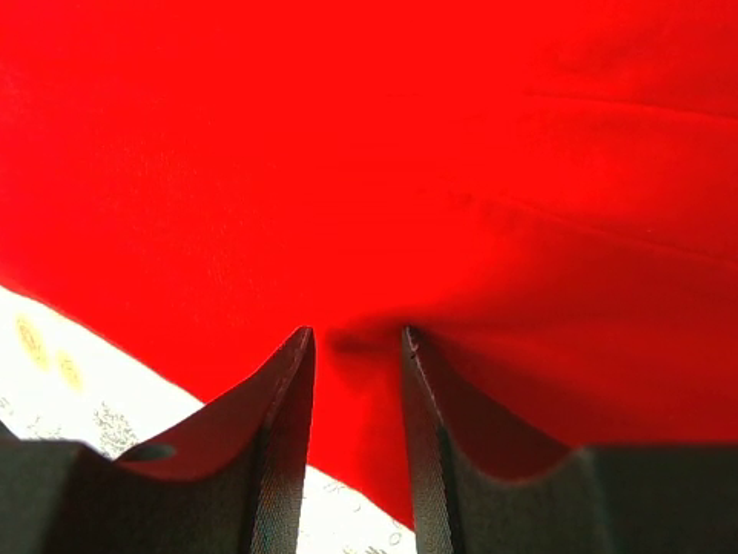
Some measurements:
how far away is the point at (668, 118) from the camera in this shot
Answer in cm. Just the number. 9.9
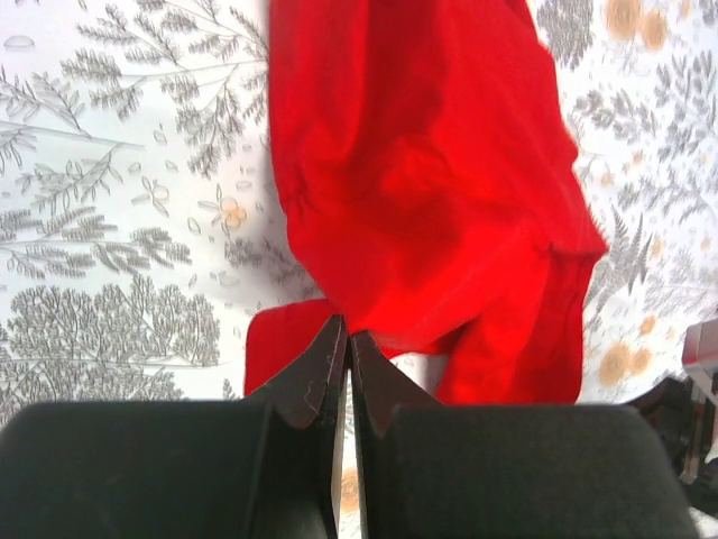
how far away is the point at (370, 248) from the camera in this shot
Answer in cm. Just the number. 23.9
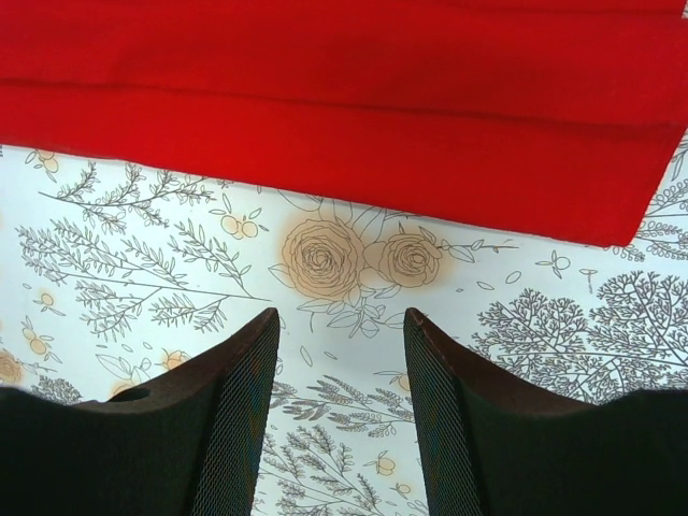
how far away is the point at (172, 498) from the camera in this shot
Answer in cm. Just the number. 6.4
